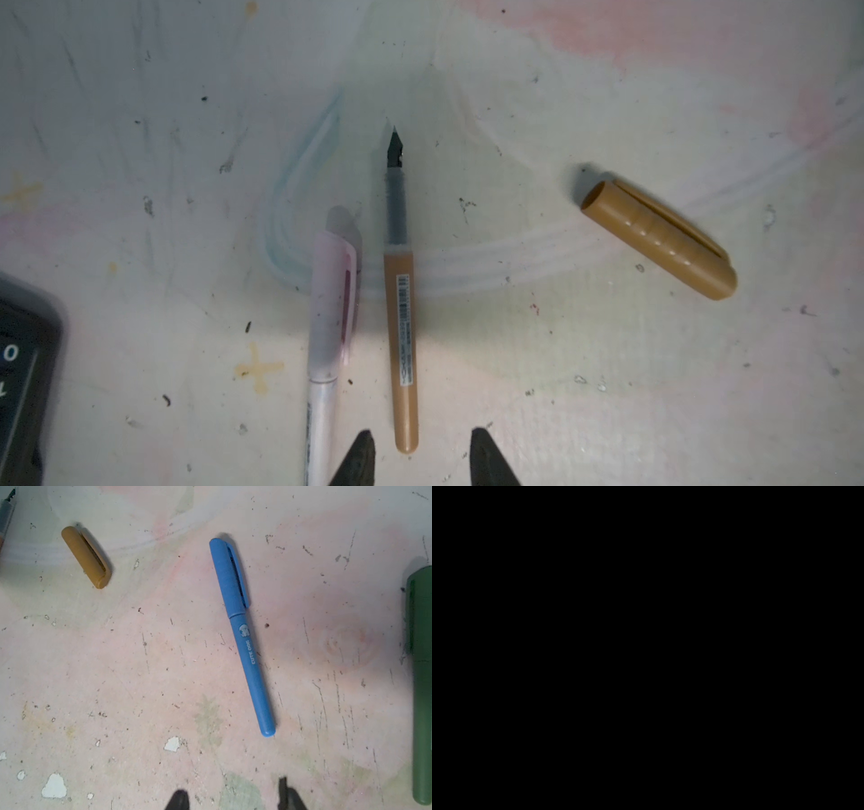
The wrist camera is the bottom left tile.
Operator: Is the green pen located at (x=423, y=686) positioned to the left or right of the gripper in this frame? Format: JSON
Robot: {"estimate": "right"}
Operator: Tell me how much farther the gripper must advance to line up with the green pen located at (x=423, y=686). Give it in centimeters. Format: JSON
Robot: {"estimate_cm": 9.1}
